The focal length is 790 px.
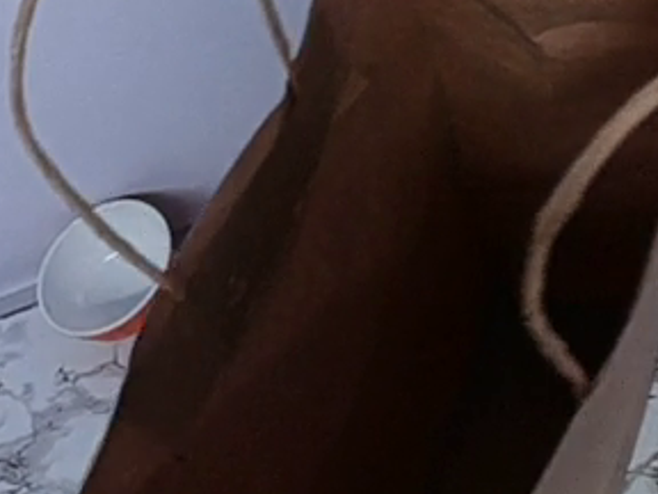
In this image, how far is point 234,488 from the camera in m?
0.242

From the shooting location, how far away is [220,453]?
9.21 inches

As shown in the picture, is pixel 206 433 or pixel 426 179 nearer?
pixel 206 433

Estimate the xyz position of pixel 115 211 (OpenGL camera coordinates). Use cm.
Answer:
(-16.8, 2.6, -60.4)

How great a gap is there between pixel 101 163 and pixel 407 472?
341 millimetres

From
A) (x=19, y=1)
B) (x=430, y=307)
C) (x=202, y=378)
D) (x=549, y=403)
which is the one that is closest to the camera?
(x=202, y=378)

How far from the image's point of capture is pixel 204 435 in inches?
8.87

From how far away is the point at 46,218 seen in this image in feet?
2.036

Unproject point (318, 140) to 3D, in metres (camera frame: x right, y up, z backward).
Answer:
(-0.003, 0.035, -0.257)

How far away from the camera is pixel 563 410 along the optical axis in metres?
0.423

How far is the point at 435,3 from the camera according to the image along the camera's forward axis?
0.293 meters

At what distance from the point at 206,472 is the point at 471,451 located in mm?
238

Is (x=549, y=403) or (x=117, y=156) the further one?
(x=117, y=156)

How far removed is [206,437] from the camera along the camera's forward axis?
0.227 metres

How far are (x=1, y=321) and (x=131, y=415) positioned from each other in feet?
1.695

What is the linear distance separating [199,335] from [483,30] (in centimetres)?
16.3

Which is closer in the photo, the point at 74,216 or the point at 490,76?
the point at 490,76

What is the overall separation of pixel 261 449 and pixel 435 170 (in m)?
0.151

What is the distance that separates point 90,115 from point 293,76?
1.145ft

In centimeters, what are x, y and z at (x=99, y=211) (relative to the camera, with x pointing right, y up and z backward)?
(-18.2, 2.6, -60.9)

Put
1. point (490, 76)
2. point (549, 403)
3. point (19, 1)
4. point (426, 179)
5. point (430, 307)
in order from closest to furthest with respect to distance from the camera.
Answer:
point (490, 76)
point (426, 179)
point (430, 307)
point (549, 403)
point (19, 1)

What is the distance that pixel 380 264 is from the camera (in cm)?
31.5

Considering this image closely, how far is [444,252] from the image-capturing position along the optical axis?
1.230 ft
